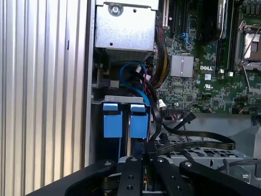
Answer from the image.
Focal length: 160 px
<question>Along the viewing direction, how far away is the surface at (163, 70)?</question>
<answer>About 247 millimetres</answer>
<question>What depth does the camera see the surface at (181, 16) at?</question>
<answer>About 312 millimetres</answer>
<question>Are the camera and the surface at (74, 12) separated by more than 700 millimetres? Answer yes or no.</question>
<answer>No</answer>
<question>Is the camera more than 84 millimetres away from the surface at (106, 132)? Answer yes or no.</question>
<answer>Yes</answer>
<question>Depth estimate for the surface at (58, 152), please.</question>
<answer>About 334 millimetres</answer>
